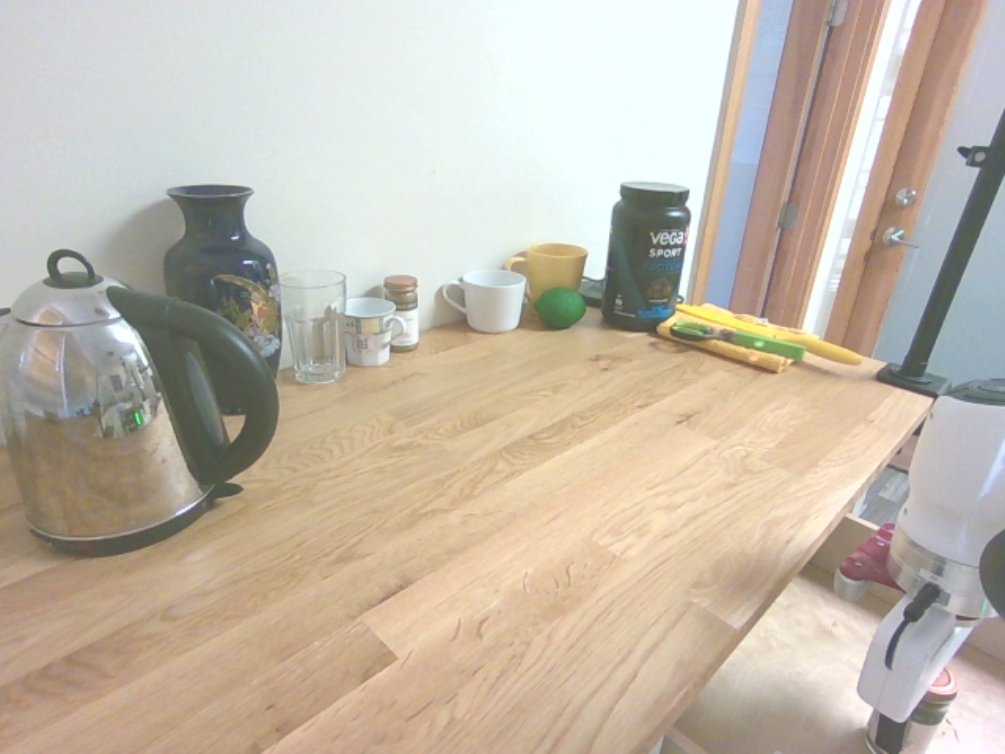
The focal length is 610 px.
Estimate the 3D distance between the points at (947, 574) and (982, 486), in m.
0.078
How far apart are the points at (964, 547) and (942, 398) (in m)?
0.111
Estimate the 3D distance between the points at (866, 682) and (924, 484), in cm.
16.0
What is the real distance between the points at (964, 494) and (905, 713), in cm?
17.2
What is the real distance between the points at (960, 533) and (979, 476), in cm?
4.9
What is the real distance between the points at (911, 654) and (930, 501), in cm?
11.3
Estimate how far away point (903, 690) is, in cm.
45.6
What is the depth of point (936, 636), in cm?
46.0
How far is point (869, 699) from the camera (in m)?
0.477
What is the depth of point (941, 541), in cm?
46.5
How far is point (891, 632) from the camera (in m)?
0.466
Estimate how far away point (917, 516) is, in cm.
48.2
